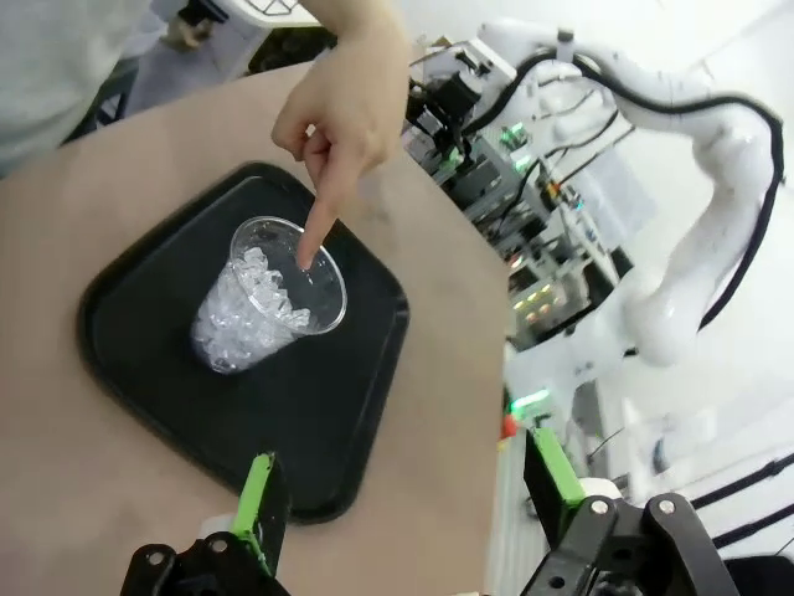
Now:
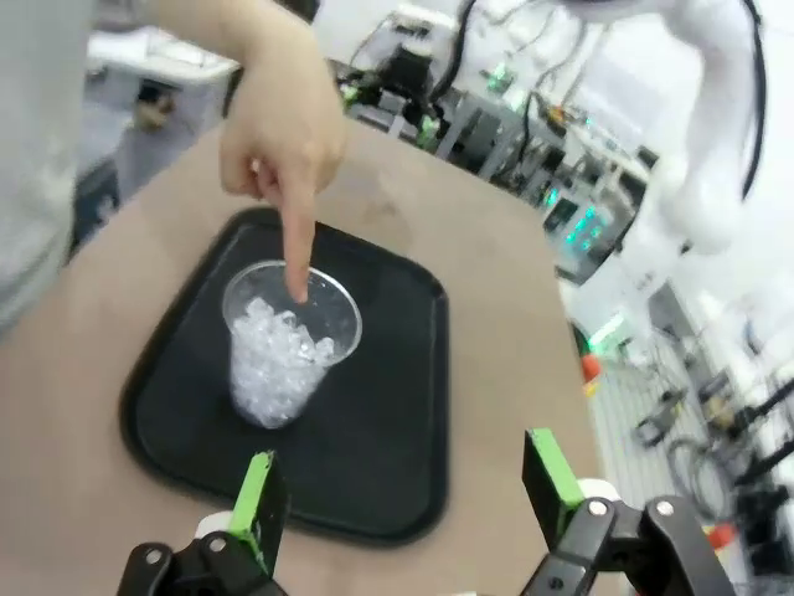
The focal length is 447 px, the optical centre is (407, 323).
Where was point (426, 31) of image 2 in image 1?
[486, 71]
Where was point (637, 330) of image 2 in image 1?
[558, 410]
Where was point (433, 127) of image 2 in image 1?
[458, 159]
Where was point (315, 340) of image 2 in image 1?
[294, 307]
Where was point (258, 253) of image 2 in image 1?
[260, 208]
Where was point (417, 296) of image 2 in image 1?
[382, 304]
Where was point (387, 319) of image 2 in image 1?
[350, 314]
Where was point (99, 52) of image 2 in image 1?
out of view
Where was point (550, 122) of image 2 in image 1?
[544, 193]
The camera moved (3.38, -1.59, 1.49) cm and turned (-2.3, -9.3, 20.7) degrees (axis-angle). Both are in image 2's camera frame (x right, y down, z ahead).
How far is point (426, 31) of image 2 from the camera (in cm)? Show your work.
In image 1: (486, 71)
Lens distortion: too large to triangulate
Estimated depth ≈ 48.8 cm
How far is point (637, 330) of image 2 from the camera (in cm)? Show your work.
In image 1: (558, 410)
Lens distortion: too large to triangulate
Estimated depth ≈ 80.1 cm
